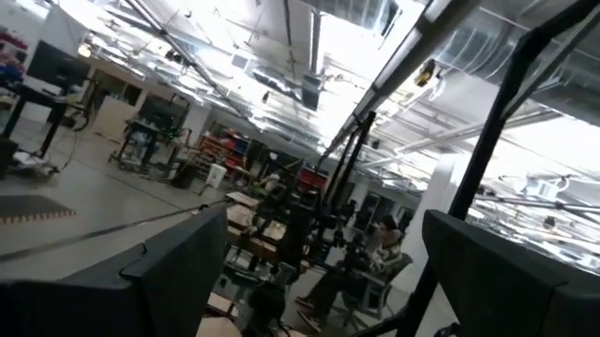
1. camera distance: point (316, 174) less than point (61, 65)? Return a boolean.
False
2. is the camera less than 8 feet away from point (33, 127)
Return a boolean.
False
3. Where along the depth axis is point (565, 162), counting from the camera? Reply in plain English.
It's 10 feet away.
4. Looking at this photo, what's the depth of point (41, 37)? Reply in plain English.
Its depth is about 11 feet.
